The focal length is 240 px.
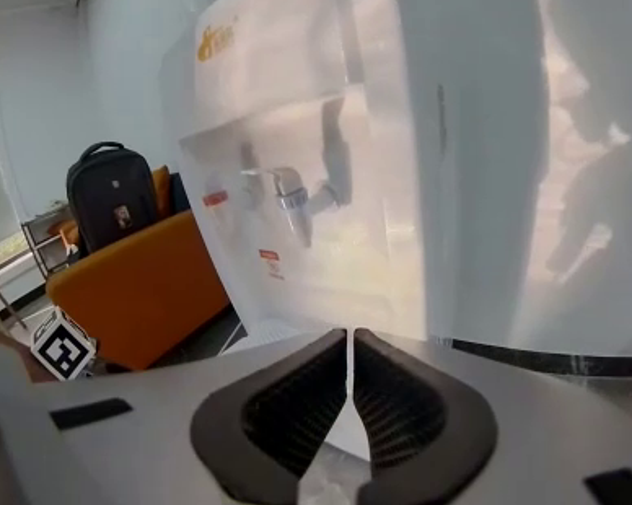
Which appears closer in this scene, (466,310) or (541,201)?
(541,201)

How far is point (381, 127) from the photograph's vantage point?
11.4 centimetres

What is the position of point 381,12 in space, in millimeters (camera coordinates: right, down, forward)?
(28, -115, 82)

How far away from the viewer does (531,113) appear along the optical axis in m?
0.245

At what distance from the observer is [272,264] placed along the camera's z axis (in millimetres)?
281

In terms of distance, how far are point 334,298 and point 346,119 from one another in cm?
17.3

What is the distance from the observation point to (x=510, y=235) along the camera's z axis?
0.358m

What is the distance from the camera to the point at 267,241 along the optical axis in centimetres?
26.4

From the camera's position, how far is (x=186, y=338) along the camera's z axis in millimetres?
814

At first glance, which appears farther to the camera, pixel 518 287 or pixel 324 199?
pixel 518 287

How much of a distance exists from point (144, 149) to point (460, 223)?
1.561m

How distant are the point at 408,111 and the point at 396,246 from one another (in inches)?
3.20

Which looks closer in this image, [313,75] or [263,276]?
[313,75]

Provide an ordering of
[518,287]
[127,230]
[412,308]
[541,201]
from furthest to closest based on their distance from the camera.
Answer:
[127,230] > [518,287] > [541,201] > [412,308]

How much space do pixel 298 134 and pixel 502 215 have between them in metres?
0.385

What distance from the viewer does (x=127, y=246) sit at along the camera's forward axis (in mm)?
600

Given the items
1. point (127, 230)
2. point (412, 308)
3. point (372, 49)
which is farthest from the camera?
point (127, 230)

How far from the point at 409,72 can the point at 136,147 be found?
1.720 metres

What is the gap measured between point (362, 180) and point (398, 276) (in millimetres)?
72

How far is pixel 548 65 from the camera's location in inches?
7.65

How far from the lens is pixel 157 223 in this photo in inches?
26.87

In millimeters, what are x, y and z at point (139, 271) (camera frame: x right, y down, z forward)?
(-493, 64, 636)

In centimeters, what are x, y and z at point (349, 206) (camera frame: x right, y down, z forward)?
(2.5, -3.5, 18.3)
